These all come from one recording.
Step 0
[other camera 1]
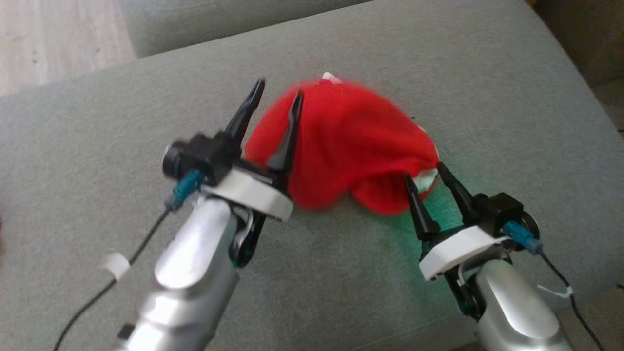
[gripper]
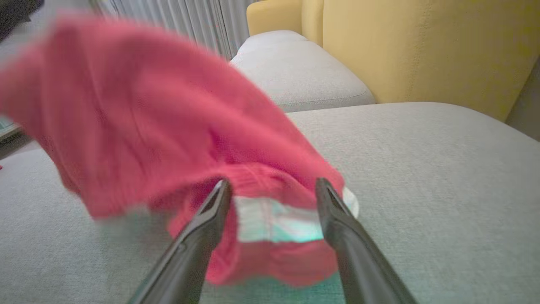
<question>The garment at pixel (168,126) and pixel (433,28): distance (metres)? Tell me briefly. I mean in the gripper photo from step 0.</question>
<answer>0.543 m or so.</answer>
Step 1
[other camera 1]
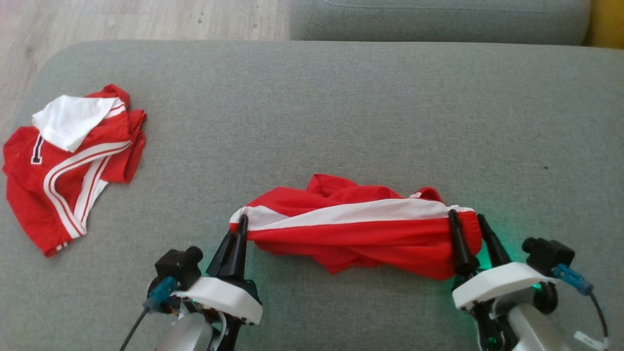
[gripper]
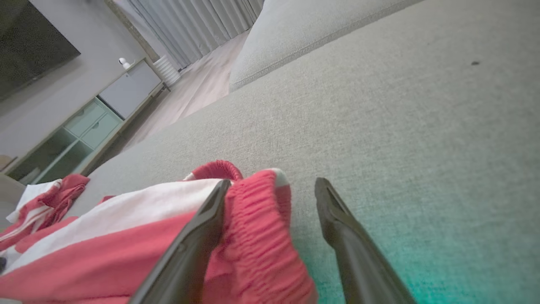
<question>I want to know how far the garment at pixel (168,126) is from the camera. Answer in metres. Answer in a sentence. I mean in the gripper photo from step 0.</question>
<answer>That's 0.135 m.</answer>
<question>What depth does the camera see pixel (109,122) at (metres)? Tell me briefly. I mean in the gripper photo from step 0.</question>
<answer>Estimated at 0.135 m.</answer>
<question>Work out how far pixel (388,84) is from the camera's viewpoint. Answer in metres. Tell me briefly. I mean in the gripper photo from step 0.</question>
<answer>Roughly 0.533 m from the viewpoint.</answer>
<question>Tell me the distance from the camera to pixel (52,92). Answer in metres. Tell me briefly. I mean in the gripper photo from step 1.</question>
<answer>Close to 1.882 m.</answer>
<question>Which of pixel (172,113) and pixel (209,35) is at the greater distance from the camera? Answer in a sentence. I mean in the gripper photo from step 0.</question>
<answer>Pixel (209,35), it's more distant.</answer>
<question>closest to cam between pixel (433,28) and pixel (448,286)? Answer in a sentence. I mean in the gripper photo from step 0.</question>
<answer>Pixel (448,286) sits closer.</answer>
